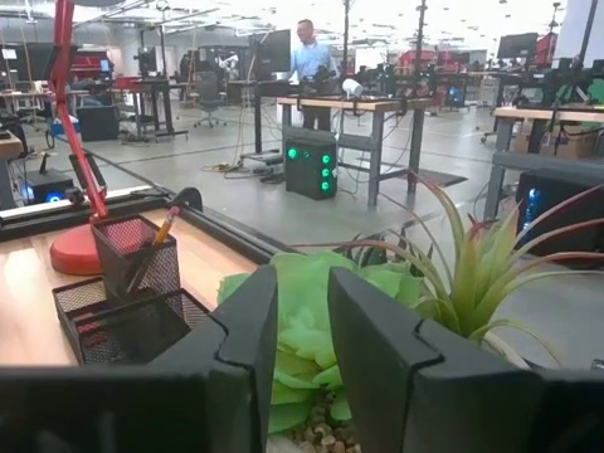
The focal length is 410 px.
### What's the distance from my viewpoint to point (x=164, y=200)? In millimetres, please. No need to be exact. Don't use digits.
eight hundred six millimetres

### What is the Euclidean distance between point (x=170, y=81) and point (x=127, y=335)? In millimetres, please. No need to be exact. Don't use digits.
four thousand six hundred sixty-two millimetres

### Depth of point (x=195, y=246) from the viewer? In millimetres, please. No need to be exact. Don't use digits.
six hundred thirty-eight millimetres

